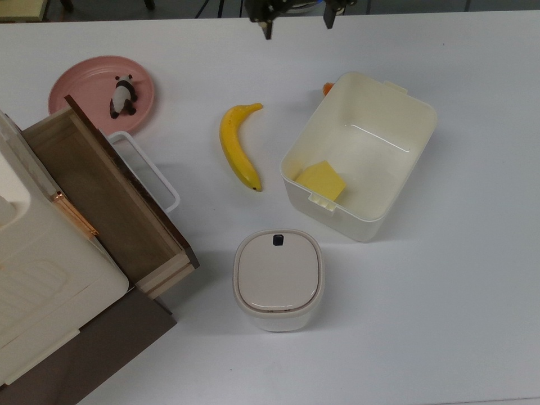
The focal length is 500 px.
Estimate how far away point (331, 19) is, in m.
0.706
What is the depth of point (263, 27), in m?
0.678
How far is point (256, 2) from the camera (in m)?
0.620
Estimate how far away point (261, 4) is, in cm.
62.6
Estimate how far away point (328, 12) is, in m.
0.707
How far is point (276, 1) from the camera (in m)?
0.642
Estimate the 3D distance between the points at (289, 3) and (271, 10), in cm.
2.6
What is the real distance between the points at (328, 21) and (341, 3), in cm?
3.6
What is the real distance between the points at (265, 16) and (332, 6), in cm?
9.3
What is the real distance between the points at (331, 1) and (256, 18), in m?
0.101
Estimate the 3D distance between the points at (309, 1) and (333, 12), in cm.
4.9
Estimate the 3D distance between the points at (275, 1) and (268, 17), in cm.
2.3
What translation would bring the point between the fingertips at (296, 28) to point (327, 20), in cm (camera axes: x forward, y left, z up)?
0.0, -4.4, 1.1
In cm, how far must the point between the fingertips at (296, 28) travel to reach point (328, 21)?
4.7
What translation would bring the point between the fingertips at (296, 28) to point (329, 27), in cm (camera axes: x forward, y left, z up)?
0.6, -4.7, 0.4
